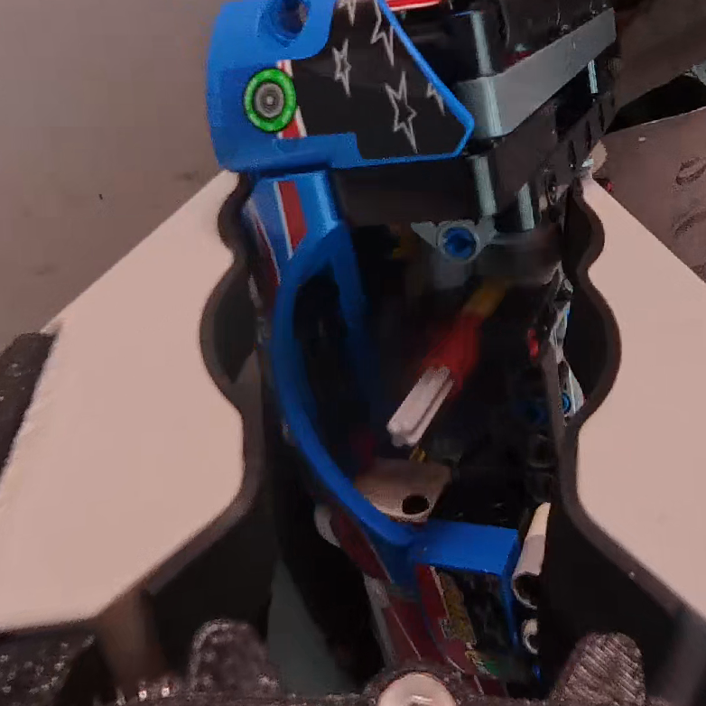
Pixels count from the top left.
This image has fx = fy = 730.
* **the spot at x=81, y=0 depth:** 17 centimetres
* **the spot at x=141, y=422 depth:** 8 centimetres
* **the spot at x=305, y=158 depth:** 10 centimetres
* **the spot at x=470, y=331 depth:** 12 centimetres
